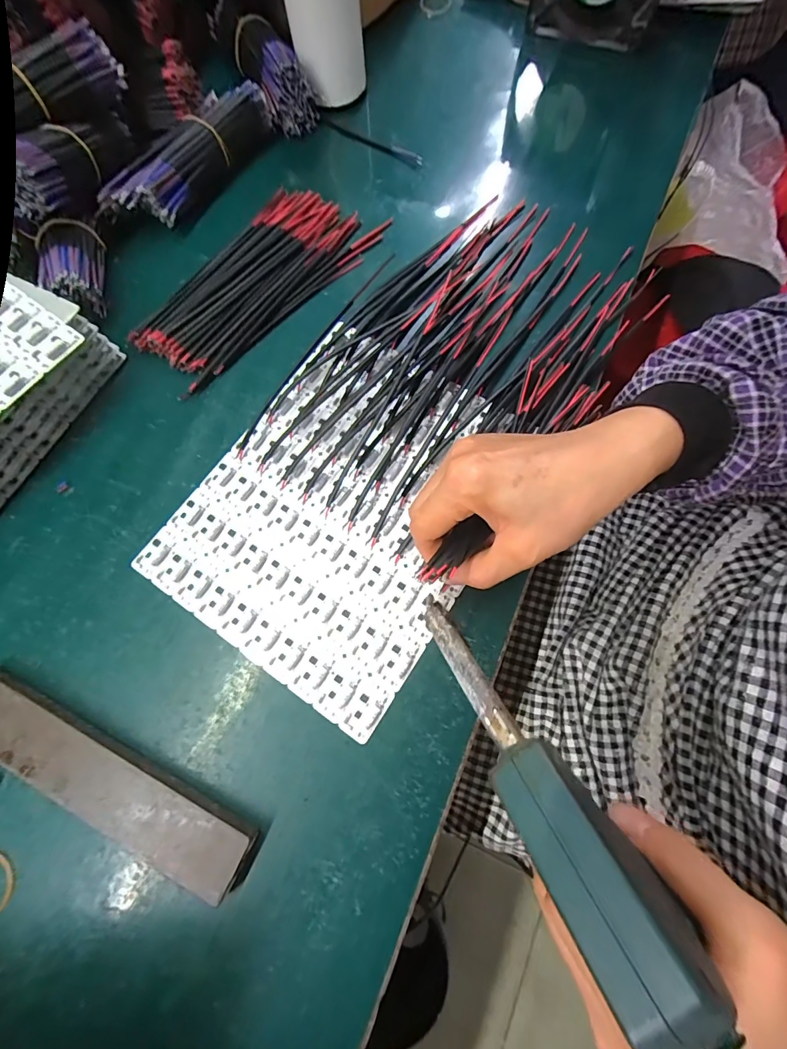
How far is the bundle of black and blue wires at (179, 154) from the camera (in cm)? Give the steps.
Endpoints: (105, 217), (256, 84)
Real size: about 18.1 cm
Size in the image = sqrt((256 - 105)^2 + (217 - 84)^2) = 201 px
Focal length: about 420 px
Distance from the camera = focal length * real size / size in the image = 420 * 18.1 / 201 = 37.8 cm
